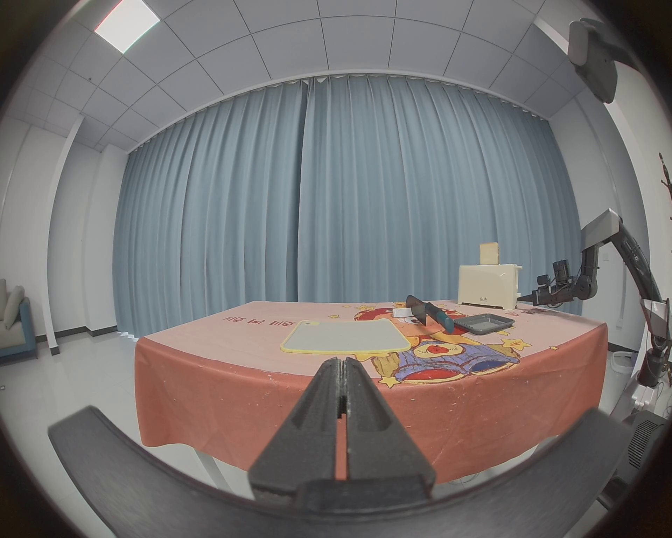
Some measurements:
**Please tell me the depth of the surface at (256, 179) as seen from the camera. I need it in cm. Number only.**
135.6

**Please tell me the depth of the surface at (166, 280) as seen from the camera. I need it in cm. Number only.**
143.3

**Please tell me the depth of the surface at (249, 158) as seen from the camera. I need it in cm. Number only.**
134.7

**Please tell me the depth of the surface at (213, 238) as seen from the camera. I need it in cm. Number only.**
140.0

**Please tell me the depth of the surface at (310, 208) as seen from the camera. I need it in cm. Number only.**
130.7

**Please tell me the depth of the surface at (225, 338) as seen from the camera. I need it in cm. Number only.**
36.6

